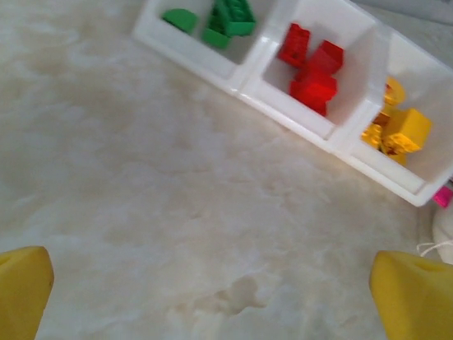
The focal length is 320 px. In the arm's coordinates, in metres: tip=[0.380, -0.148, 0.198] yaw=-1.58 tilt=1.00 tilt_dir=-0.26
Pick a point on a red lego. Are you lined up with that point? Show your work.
Red lego: pixel (293, 52)
Where the gripper would land, going straight down: (119, 300)
Gap right in the picture ≈ 0.166 m
Gap up in the picture ≈ 0.283 m
Picture right, in the arm's axes = (cos(yaw), sin(yaw)) = (cos(-1.58), sin(-1.58)) = (-0.009, -1.000)
Picture up, in the arm's axes = (-sin(yaw), cos(yaw)) = (1.000, -0.009)
Move = gap right * picture right + gap up * picture up = 0.166 * (-0.009, -1.000) + 0.283 * (1.000, -0.009) = (0.282, -0.169) m
Target = tip + move = (0.380, -0.148) + (0.282, -0.169) = (0.662, -0.317) m
Distance to move = sqrt(0.282^2 + (-0.169)^2) = 0.329 m
Lined up (within 0.02 m)? 0.329 >= 0.02, so no
